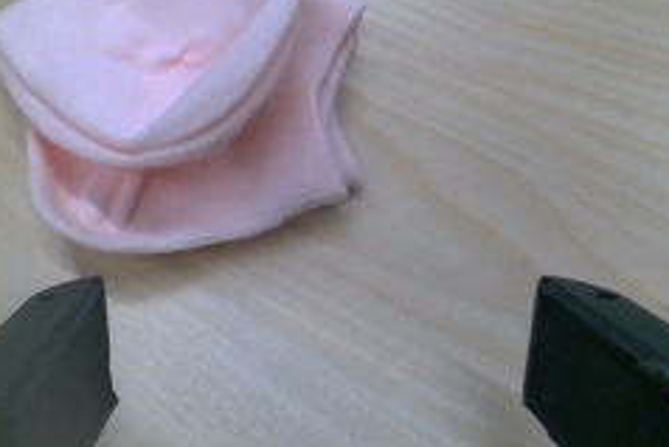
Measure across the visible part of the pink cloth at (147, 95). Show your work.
Real size ≈ 7.9 cm
Opposite edges: (12, 95), (333, 95)
Apparent size = 333 − 12 = 321 px
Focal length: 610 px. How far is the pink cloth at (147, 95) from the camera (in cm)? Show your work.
Depth = focal length × real size / apparent size = 610 × 7.9 / 321 = 15.0 cm
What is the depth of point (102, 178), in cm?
14.1
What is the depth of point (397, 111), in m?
0.16
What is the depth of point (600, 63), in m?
0.16
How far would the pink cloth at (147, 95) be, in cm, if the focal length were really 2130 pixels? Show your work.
Depth = focal length × real size / apparent size = 2130 × 7.9 / 321 = 52.4 cm
